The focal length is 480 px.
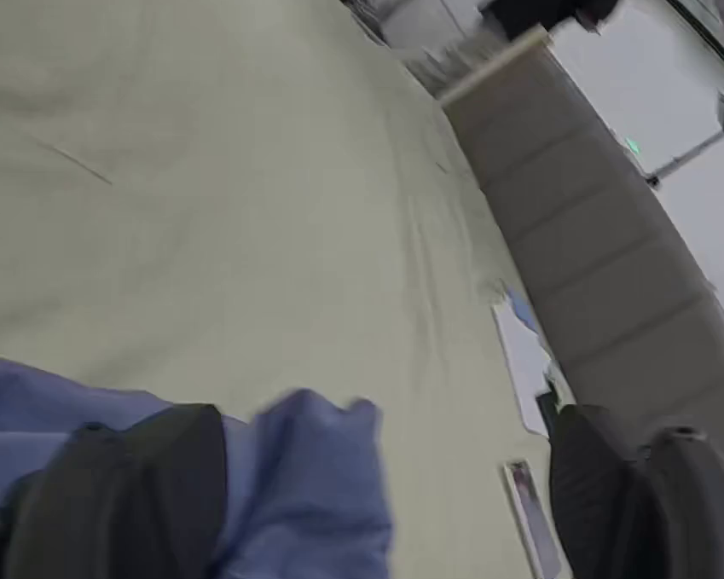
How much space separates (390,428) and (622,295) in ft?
2.311

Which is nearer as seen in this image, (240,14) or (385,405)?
(385,405)

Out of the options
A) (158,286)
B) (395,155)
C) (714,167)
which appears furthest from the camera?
(714,167)

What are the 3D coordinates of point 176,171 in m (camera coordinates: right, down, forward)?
(-0.130, -0.078, 0.315)

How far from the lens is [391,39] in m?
3.132

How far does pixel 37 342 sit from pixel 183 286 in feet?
0.339

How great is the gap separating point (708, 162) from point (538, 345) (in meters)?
6.380

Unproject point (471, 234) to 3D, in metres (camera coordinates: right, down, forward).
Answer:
(0.198, -0.098, 0.861)

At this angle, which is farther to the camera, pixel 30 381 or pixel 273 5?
pixel 273 5

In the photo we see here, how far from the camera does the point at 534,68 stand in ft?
3.694

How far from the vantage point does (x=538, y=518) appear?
0.516 meters

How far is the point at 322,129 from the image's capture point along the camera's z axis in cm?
55.4

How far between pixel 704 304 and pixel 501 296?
41.3 cm

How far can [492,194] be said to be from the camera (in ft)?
3.665

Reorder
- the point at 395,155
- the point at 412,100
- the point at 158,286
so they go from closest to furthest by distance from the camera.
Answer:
the point at 158,286 → the point at 395,155 → the point at 412,100

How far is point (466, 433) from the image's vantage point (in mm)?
495

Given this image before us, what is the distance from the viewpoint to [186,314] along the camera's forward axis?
0.898 ft

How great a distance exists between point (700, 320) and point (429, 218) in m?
0.572

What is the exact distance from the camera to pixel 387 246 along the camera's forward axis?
55.0cm

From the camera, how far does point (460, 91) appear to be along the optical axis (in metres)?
1.259

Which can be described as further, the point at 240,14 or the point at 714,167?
the point at 714,167

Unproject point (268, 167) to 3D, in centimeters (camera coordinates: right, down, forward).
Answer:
(-8.5, -10.7, 41.8)

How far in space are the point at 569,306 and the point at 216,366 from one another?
843 mm
